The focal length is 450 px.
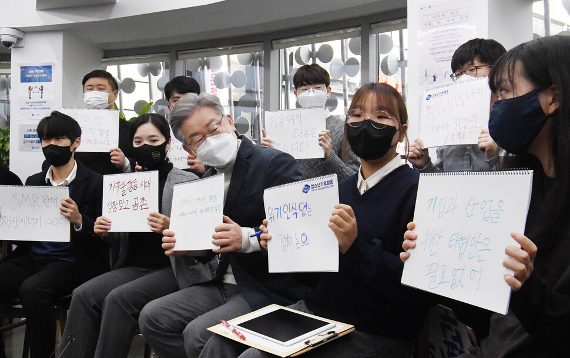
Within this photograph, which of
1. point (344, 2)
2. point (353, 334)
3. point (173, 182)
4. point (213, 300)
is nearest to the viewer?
point (353, 334)

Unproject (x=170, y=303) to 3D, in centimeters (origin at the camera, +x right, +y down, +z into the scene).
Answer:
(-52, 56, 206)

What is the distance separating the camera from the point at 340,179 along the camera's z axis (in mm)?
2637

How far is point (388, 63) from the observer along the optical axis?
14.9 feet

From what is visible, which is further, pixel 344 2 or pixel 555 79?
pixel 344 2

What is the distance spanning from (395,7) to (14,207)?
3554mm

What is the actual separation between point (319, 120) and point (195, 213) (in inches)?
41.7

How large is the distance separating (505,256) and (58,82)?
5.33m

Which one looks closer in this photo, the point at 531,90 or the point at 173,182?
the point at 531,90

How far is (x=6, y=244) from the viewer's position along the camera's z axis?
289 centimetres

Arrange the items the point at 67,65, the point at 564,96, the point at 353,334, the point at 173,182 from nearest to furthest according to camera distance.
1. the point at 564,96
2. the point at 353,334
3. the point at 173,182
4. the point at 67,65

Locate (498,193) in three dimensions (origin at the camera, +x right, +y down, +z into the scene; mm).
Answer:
(516, 34, 1102)

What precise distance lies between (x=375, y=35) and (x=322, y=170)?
7.85 ft

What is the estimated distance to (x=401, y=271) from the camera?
4.66 feet

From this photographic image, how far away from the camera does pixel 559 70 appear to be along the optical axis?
3.60 feet

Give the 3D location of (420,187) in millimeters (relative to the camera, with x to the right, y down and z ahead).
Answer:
(387, 25, 1298)

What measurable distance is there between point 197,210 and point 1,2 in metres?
4.66

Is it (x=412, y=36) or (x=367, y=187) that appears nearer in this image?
(x=367, y=187)

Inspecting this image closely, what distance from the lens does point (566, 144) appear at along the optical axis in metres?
1.09

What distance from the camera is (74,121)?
2.82 metres

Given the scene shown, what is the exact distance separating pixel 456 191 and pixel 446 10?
2.42 meters

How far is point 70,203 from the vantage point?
2.51 meters

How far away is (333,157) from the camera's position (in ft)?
8.78
